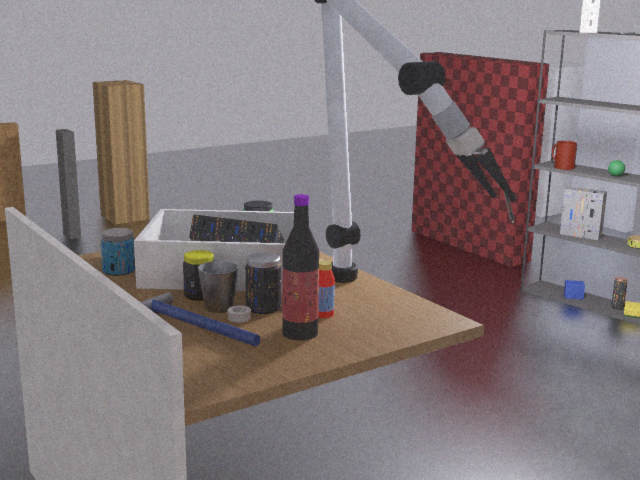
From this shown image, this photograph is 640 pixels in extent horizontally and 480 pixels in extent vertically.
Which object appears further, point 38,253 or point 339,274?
point 339,274

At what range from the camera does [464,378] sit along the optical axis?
9.792ft

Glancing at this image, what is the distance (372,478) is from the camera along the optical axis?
7.781ft

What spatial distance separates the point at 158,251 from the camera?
2023mm

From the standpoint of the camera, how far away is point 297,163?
649.1 centimetres

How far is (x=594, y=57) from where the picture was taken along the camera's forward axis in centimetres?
477.1

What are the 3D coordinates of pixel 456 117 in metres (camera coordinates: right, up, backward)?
(0.256, 0.229, -1.586)

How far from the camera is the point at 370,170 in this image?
629.0 cm

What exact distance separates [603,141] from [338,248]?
3178mm

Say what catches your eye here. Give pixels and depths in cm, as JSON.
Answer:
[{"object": "bottle", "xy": [300, 277], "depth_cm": 172.7}, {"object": "hammer", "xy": [199, 320], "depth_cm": 181.1}]

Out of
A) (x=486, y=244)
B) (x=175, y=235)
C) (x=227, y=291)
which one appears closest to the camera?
(x=227, y=291)

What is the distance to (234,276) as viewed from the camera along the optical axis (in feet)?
6.210

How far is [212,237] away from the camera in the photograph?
2095mm

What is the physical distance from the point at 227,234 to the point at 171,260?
15.6 cm

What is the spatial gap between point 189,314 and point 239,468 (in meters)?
0.758

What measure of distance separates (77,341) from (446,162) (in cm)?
292.9

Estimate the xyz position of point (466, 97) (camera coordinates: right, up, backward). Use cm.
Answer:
(73.3, 71.3, -423.8)

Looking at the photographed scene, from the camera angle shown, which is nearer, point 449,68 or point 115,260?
point 115,260
